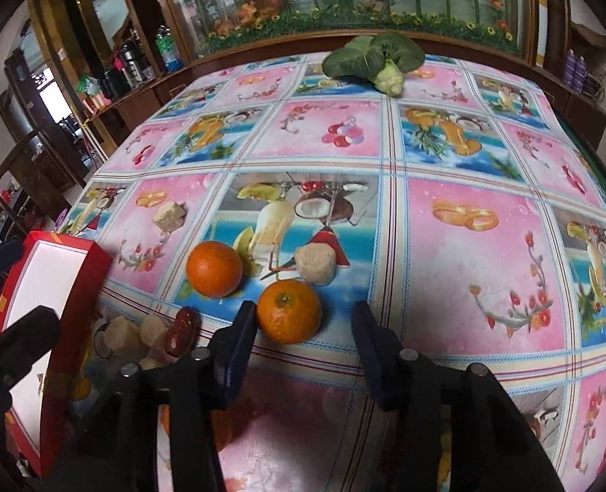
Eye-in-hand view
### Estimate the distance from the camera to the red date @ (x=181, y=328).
Roughly 12.4cm

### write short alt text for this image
A black robot gripper reaches toward an orange citrus fruit on a table with a colorful printed cloth.

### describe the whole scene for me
A black gripper is over a table covered with a colorful cloth printed with drinks, fruit and flowers. Orange citrus fruits, pale beige chunks and a wrinkled dark red item sit near the gripper, with a red-edged box on the left and a leafy green vegetable at the far end. Behind the table there's wooden furniture, with bottles on the left and a strip of greenery and yellow flowers along the back.

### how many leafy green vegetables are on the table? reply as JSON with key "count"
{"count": 1}

